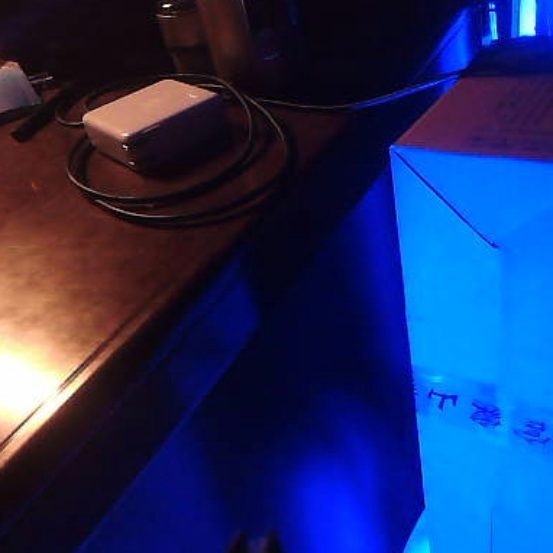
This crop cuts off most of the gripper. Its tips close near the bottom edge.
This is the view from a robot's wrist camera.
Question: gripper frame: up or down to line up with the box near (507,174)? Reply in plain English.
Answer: In the tool frame, the vertical direction toward the box near (507,174) is down.

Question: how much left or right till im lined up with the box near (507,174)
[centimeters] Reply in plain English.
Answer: Centering the tool tip on the box near (507,174) calls for a sideways translation of 9.5 cm to the right.

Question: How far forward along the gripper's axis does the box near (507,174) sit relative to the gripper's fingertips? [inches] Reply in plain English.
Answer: The along-axis distance from the fingertips to the box near (507,174) works out to 9.4 in.

